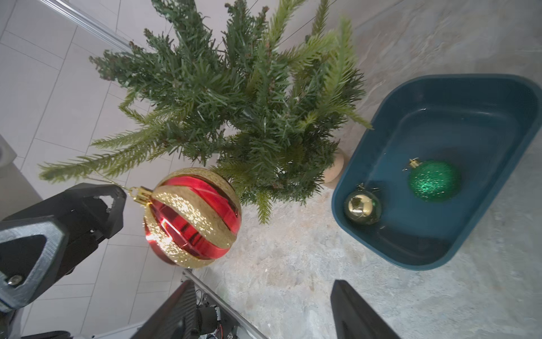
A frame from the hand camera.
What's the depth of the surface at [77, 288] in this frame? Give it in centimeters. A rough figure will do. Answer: 63 centimeters
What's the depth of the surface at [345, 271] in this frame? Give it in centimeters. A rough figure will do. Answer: 36 centimeters
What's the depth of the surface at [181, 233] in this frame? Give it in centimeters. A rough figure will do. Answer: 15 centimeters
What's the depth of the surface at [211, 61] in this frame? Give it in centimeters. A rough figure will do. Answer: 20 centimeters
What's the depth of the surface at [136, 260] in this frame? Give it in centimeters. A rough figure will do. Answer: 73 centimeters
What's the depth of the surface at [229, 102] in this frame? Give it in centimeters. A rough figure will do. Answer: 19 centimeters
